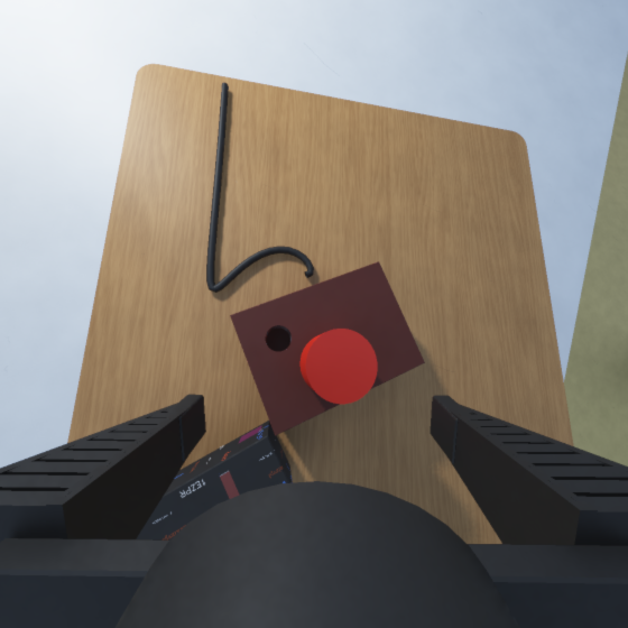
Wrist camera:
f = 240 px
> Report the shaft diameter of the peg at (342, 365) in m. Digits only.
0.043
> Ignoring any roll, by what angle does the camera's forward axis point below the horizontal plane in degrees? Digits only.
77
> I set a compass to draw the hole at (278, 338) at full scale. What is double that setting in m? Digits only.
0.018
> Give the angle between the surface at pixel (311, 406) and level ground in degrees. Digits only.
0
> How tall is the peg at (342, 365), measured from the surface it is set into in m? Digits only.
0.032
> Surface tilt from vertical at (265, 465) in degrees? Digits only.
90
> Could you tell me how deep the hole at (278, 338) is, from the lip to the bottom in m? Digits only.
0.016
